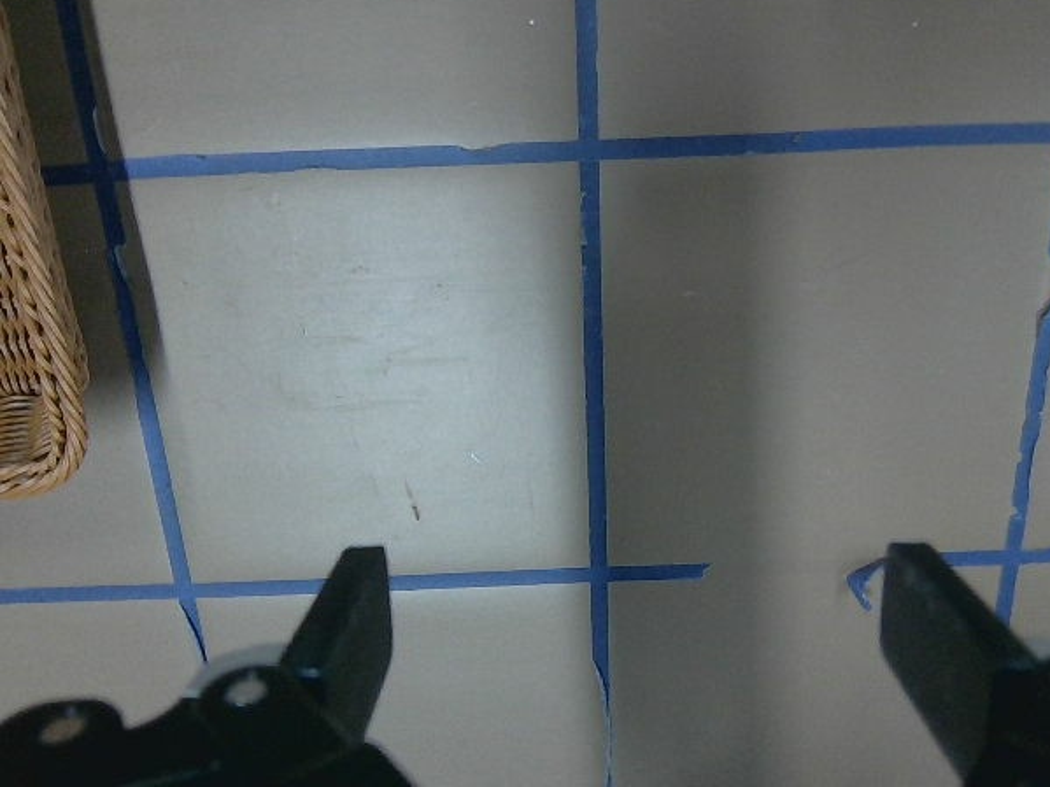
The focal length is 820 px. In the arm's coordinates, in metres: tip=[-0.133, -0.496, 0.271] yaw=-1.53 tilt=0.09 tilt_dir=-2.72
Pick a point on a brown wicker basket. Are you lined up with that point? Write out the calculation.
Brown wicker basket: at (44, 375)
Going straight down, the gripper lands at: (592, 288)
Offset right in the picture ~ -0.248 m
Offset up in the picture ~ -0.023 m
Picture right, in the arm's axes = (cos(yaw), sin(yaw)) = (cos(-1.53), sin(-1.53)) = (0.041, -0.999)
Picture up, in the arm's axes = (-sin(yaw), cos(yaw)) = (0.999, 0.041)
Move = offset right * picture right + offset up * picture up = -0.248 * (0.041, -0.999) + (-0.023) * (0.999, 0.041) = (-0.033, 0.247) m
Target = tip + move = (-0.133, -0.496) + (-0.033, 0.247) = (-0.166, -0.249) m
Distance to move = sqrt((-0.033)**2 + 0.247**2) = 0.249 m
Lined up (within 0.02 m)? 0.249 >= 0.02, so no
